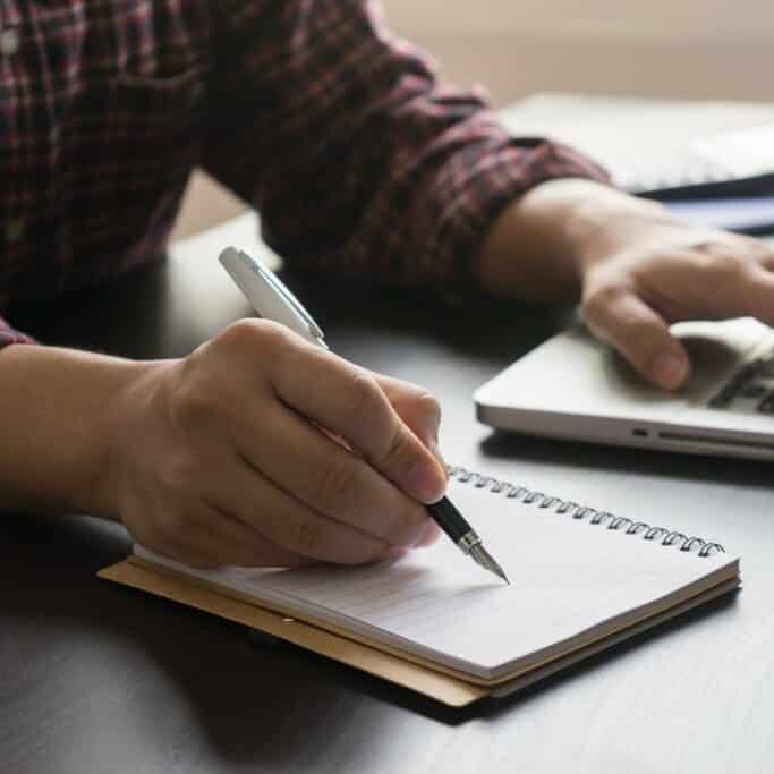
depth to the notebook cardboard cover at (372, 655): 72.9 cm.
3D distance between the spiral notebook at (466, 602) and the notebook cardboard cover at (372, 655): 3.6 cm.
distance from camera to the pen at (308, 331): 82.6 cm.
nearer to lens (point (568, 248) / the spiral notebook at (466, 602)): The spiral notebook at (466, 602).
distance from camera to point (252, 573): 77.6 cm.
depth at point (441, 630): 72.8 cm.
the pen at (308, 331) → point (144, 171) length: 39.5 cm.
